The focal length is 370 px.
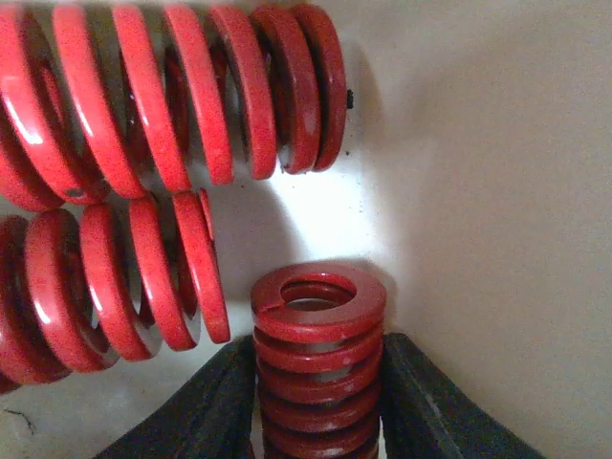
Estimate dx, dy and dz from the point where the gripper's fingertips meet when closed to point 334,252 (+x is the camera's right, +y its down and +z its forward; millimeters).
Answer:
(7, -26, 2)

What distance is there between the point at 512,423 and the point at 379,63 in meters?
0.08

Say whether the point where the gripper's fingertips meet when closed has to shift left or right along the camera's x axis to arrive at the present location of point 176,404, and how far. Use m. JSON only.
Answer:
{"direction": "left", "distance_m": 0.022}

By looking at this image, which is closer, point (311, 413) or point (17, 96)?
point (17, 96)

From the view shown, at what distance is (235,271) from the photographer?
0.09 m

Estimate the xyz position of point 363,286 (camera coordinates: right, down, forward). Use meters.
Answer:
(0.014, 0.013, 0.084)

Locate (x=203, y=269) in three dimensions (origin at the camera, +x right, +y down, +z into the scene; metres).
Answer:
(-0.017, 0.007, 0.064)

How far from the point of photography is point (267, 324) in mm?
75

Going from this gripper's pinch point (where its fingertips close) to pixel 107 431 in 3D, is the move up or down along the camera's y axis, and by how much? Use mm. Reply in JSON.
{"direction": "down", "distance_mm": 18}

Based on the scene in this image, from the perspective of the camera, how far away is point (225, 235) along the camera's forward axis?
87mm

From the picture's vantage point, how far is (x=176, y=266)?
68mm

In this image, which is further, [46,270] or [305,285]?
[305,285]

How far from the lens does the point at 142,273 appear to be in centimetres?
6.1

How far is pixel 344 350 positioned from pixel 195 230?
3.8 centimetres

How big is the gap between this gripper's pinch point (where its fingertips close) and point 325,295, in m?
0.02

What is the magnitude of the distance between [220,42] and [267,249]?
4.8 cm

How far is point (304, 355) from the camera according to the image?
0.07 m

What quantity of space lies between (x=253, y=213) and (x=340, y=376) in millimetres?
41

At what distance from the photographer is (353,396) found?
79mm

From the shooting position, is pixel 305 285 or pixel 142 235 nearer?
pixel 142 235

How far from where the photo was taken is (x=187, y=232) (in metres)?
0.06

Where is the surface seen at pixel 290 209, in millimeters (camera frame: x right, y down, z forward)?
(-3, -4, 91)

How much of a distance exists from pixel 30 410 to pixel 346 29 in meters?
0.11

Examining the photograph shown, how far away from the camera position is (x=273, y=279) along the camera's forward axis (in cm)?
8.9
